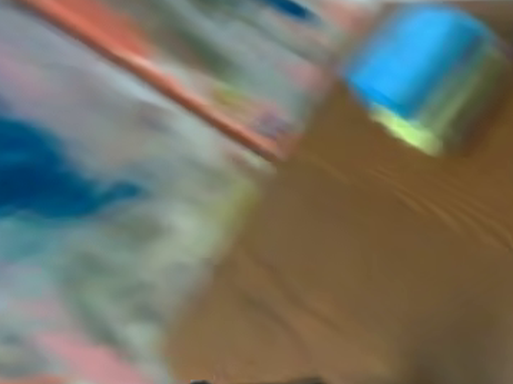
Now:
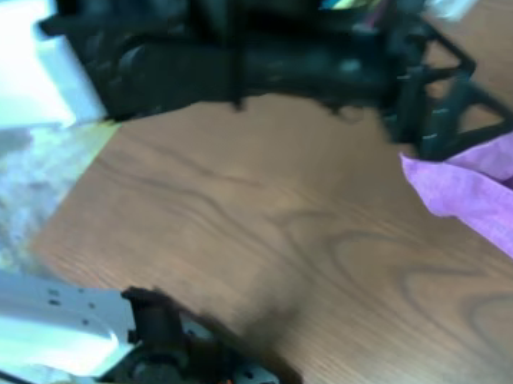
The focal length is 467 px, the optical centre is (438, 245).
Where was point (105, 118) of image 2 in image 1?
moved
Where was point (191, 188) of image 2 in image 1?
[282, 318]
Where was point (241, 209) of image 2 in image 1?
[325, 359]
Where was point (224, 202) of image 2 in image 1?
[310, 345]
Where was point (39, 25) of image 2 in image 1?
moved
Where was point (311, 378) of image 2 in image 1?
out of view
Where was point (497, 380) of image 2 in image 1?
out of view
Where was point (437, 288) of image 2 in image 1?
out of view
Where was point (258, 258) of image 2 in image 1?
out of view
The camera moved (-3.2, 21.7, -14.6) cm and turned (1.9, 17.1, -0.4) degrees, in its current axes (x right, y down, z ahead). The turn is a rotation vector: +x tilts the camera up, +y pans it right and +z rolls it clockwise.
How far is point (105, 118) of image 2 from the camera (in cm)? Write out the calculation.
In image 1: it moved, so can't triangulate
Depth by eye ≈ 24.8 cm
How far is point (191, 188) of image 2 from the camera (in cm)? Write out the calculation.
In image 1: (282, 318)
Lens distortion: small
Without the rotation = (282, 318) rotated by (-1.9, -17.1, 0.4) degrees = (102, 346)
Disparity in y = 346 - 188 = 158 px
Pixels from centre = 346 - 245 = 101 px
Depth = (focal length * move down - pixels from centre * move ahead) / disparity = (467 * 21.7 - 101 * (-14.6)) / 158 = (10133.9 - (-1474.6)) / 158 = 11608.5 / 158 = 73.5 cm
